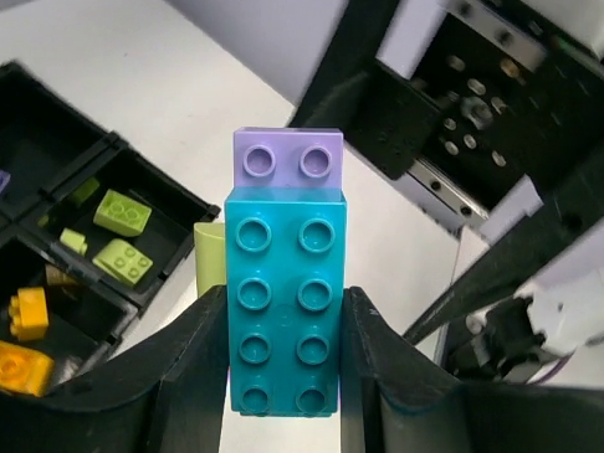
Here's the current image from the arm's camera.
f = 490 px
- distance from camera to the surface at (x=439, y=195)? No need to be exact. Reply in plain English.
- Maybe 25 cm.
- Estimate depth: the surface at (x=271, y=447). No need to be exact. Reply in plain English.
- Roughly 46 cm.
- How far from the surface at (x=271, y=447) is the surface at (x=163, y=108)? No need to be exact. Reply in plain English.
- Estimated: 43 cm.
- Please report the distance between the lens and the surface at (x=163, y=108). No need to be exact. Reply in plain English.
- That's 63 cm.
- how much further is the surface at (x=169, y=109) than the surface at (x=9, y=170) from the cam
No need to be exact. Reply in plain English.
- Estimated 16 cm.
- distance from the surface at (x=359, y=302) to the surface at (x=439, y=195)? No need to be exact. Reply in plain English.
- My estimate is 14 cm.
